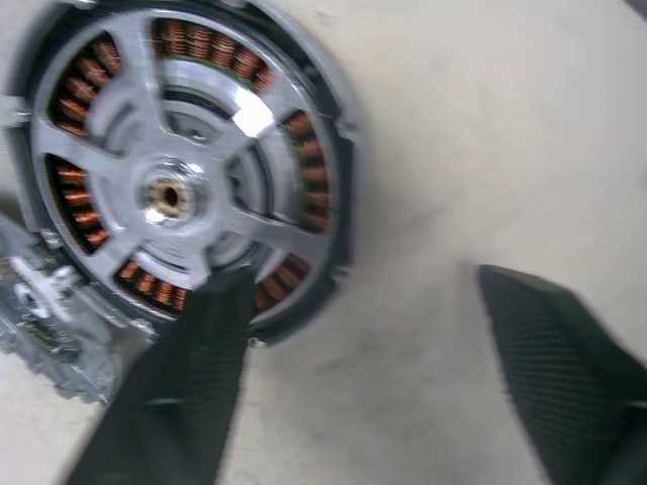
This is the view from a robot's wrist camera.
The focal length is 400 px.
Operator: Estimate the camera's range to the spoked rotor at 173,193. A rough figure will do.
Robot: Roughly 0.10 meters from the viewpoint.
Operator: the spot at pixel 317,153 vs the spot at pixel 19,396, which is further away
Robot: That would be the spot at pixel 19,396.
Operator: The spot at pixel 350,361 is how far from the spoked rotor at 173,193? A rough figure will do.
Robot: Roughly 0.08 meters in a straight line.
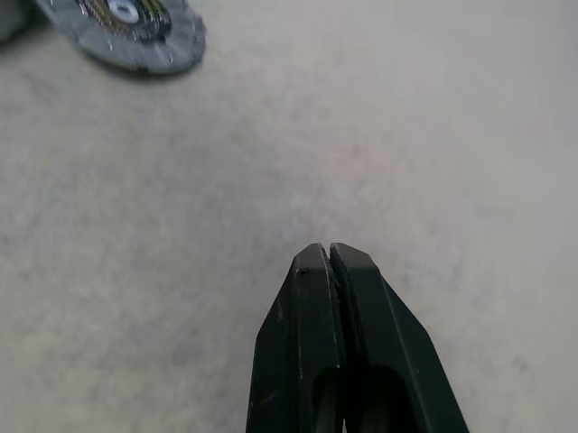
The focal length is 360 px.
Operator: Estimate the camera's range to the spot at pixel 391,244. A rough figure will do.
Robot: Roughly 0.16 meters from the viewpoint.
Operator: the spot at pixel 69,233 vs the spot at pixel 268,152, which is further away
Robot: That would be the spot at pixel 268,152.
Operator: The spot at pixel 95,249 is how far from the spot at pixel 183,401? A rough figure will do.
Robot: Roughly 0.05 meters in a straight line.
